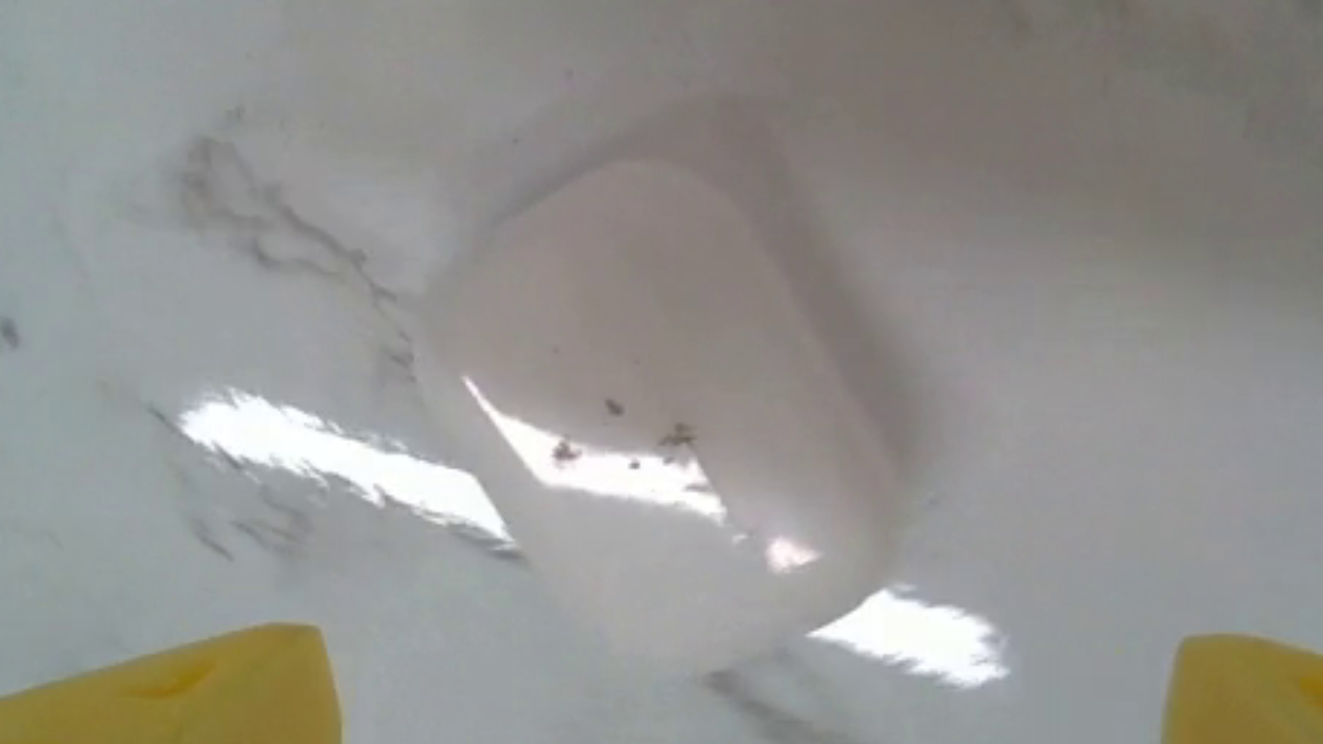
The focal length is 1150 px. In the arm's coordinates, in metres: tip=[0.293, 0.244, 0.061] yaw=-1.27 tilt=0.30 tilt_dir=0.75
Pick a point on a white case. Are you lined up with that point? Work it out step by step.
White case: pixel (673, 412)
Going straight down, the gripper lands at: (796, 491)
Error right in the picture: about -0.014 m
Error up in the picture: about 0.010 m
Picture right, in the arm's axes = (cos(yaw), sin(yaw)) = (cos(-1.27), sin(-1.27)) = (0.296, -0.955)
Picture up, in the arm's axes = (-sin(yaw), cos(yaw)) = (0.955, 0.296)
Move = error right * picture right + error up * picture up = -0.014 * (0.296, -0.955) + 0.010 * (0.955, 0.296) = (0.005, 0.016) m
New position = tip + move = (0.293, 0.244) + (0.005, 0.016) = (0.298, 0.260) m
Length of the move = sqrt(0.005^2 + 0.016^2) = 0.017 m
Lined up (within 0.02 m)? 0.017 < 0.02, so yes
